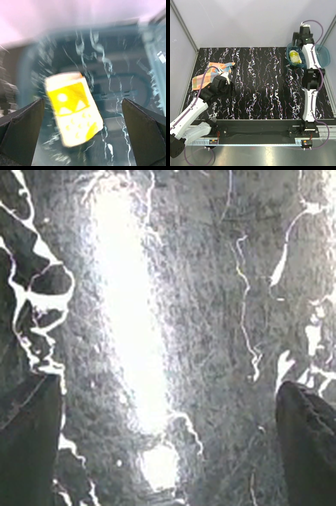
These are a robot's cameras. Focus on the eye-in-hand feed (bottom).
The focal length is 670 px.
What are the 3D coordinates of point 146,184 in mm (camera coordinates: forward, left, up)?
(277, 9, 64)

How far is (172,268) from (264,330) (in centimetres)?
5.3

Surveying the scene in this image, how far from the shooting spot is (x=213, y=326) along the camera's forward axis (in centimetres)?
30.0

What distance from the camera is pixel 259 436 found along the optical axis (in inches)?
12.51

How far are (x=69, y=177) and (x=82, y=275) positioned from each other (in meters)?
0.040

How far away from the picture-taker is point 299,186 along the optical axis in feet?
0.970

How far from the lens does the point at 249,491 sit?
1.059 feet

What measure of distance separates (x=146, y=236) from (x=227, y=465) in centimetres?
11.5

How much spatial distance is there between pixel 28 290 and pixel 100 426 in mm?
68

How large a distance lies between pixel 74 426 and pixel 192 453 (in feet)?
0.187

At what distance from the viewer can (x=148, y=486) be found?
12.12 inches

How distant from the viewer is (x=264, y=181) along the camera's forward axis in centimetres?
29.1

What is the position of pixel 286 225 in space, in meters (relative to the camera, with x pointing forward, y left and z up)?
(0.298, -0.054, 0.051)

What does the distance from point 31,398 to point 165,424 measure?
0.599ft

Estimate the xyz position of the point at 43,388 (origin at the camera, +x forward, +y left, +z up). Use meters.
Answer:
(0.133, 0.024, -0.010)

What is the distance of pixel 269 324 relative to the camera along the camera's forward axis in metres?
0.307

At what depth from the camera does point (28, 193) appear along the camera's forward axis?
0.266 m

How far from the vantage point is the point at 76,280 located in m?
0.279
